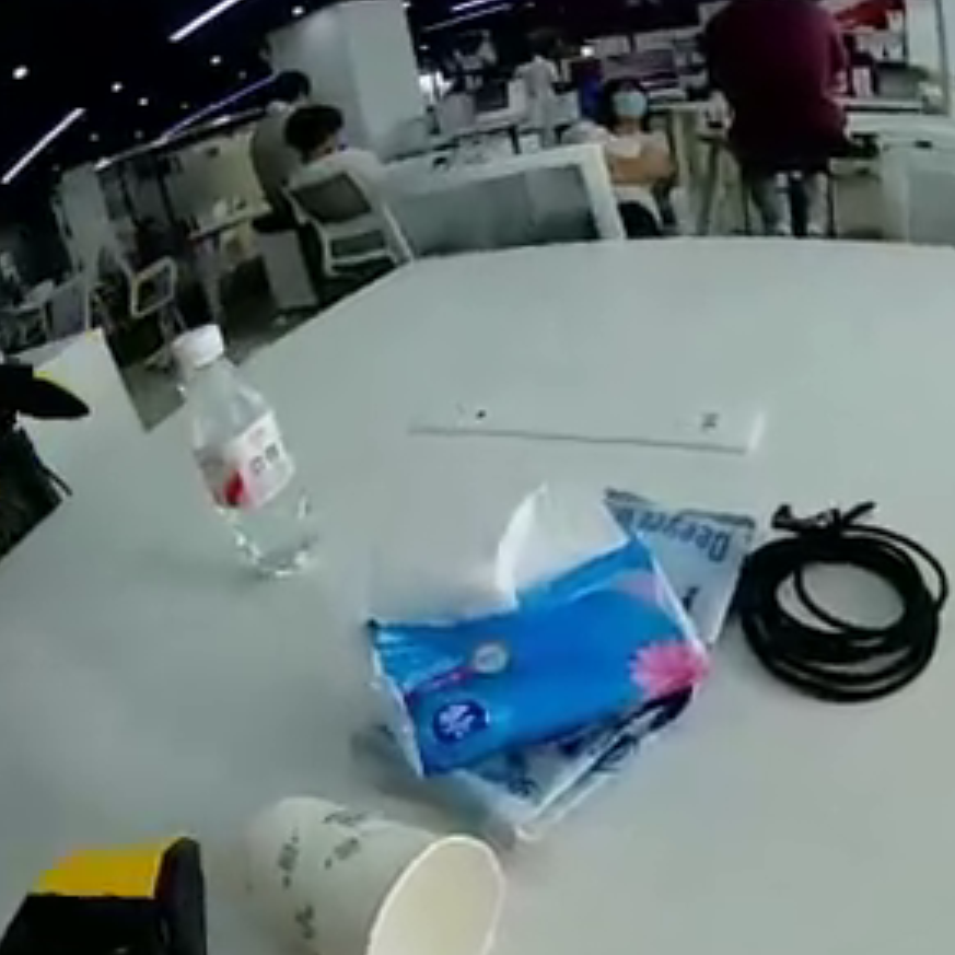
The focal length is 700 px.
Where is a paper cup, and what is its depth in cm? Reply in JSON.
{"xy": [375, 923], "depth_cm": 19.5}
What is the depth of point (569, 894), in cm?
26.2
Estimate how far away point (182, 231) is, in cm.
415.7
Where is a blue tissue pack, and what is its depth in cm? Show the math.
Pixel: (592, 644)
Opposite edges: (395, 702), (679, 610)
Size in pixels = sqrt((679 - 395)**2 + (702 - 610)**2) = 299 px
True size ~ 13.3 cm
Depth = focal length * true size / size in pixels = 700 * 13.3 / 299 = 31.1 cm
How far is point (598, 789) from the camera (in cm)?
30.1
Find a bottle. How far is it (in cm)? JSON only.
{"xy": [237, 438], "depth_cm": 40.2}
